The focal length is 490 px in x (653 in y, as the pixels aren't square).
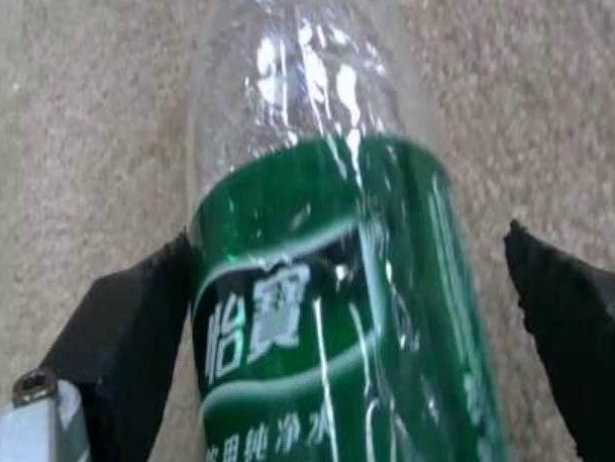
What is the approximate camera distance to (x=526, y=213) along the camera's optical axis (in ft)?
0.441

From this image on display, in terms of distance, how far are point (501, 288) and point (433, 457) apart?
2.35 inches

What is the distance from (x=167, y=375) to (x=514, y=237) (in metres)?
0.084

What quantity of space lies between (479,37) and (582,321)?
0.085m

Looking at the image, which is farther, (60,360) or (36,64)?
(36,64)

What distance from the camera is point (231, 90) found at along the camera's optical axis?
0.364ft

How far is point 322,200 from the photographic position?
93 mm

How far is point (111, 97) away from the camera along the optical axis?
0.195 metres

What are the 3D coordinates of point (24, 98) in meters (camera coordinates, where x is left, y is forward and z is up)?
(0.119, 0.210, 0.042)

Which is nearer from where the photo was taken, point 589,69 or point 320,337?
point 320,337

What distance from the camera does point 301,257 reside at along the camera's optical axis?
91mm

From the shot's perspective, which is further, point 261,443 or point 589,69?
point 589,69

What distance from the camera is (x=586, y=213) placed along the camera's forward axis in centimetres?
13.0

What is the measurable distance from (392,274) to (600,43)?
99 millimetres

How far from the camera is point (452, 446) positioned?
84 millimetres

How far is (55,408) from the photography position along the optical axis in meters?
0.072

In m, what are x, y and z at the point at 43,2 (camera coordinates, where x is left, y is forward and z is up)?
(0.119, 0.226, 0.077)

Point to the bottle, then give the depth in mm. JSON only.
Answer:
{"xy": [303, 101], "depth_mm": 102}
